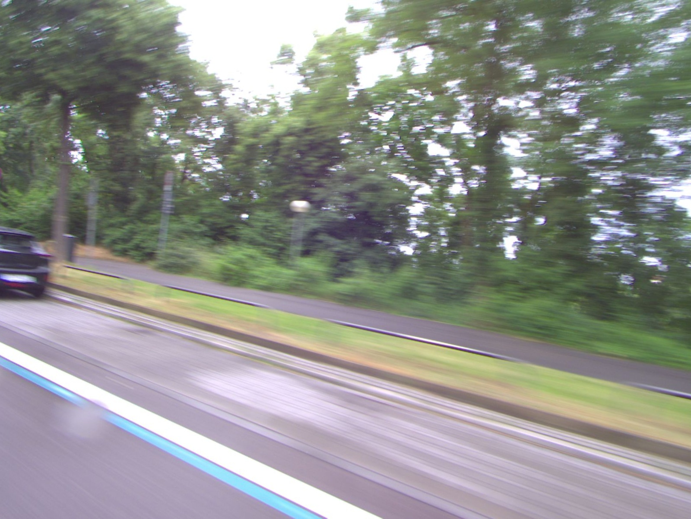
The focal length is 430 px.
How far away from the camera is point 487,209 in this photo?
41.5 ft

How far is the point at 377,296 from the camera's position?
501 inches

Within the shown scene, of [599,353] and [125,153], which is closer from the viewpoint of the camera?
[599,353]

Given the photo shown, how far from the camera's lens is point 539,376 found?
638cm

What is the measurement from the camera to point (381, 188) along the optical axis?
20.8m

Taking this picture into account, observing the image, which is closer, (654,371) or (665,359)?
(654,371)

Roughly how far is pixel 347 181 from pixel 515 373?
54.3ft

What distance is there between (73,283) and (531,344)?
36.7 feet

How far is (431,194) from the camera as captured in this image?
34.5 m

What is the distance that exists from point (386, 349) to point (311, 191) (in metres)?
15.7

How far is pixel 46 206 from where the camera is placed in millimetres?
22785

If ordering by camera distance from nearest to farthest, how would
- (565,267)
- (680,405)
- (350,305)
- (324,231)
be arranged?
(680,405) → (350,305) → (565,267) → (324,231)

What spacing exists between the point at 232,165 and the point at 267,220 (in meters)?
4.94

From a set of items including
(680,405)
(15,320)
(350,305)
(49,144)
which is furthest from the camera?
(49,144)

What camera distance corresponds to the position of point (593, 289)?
19.2 meters

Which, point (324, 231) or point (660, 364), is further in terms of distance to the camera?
point (324, 231)

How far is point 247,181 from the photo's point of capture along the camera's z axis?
73.6ft

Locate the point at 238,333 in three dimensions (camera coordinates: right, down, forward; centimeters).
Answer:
(-184, 121, 727)

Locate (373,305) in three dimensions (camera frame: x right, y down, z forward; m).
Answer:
(0.84, 1.31, 12.67)

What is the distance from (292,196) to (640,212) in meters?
15.6

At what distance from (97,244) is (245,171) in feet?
30.4

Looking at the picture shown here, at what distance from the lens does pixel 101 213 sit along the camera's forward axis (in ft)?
73.9

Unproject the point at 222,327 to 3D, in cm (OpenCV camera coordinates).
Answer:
(-219, 116, 751)
